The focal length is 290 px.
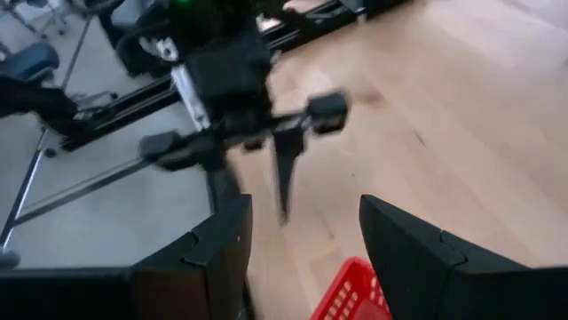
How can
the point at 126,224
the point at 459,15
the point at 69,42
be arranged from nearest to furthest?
the point at 459,15, the point at 126,224, the point at 69,42

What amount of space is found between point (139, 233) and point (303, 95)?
136.4cm

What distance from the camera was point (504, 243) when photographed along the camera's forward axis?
0.242 metres

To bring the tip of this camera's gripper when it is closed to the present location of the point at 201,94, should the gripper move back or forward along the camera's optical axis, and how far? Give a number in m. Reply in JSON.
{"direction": "forward", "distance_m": 0.106}

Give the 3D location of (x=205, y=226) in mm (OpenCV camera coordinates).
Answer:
(-21, 18, 77)

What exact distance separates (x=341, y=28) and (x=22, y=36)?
476.9cm

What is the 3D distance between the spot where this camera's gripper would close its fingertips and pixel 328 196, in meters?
0.216

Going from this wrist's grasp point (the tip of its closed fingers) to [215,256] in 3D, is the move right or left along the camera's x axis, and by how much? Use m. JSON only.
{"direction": "left", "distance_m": 0.025}

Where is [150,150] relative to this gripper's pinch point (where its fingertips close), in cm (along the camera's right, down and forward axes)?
(-12.3, -2.5, 13.5)

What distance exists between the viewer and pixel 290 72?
1.575ft

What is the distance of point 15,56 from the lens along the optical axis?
1998mm

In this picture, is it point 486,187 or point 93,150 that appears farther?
point 93,150

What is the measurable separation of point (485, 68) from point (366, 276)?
31.7cm

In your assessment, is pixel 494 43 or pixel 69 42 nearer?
pixel 494 43

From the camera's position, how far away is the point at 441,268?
6.1 cm

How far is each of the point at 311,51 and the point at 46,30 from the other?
5.005 meters

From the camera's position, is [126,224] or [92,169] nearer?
[126,224]

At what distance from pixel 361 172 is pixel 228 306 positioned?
270 millimetres

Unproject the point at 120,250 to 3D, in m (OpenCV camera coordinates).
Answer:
(-0.811, 0.461, 1.431)

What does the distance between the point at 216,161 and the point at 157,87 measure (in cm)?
36.6

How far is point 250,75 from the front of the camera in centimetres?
21.6

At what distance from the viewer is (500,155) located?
0.288 meters

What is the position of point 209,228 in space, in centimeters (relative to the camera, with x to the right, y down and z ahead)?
(-1.9, 1.8, 7.5)

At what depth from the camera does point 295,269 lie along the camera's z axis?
0.281 m

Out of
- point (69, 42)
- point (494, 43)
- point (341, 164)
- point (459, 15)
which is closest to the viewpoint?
point (341, 164)

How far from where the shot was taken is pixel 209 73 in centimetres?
21.3

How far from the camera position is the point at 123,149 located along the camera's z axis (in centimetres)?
192.8
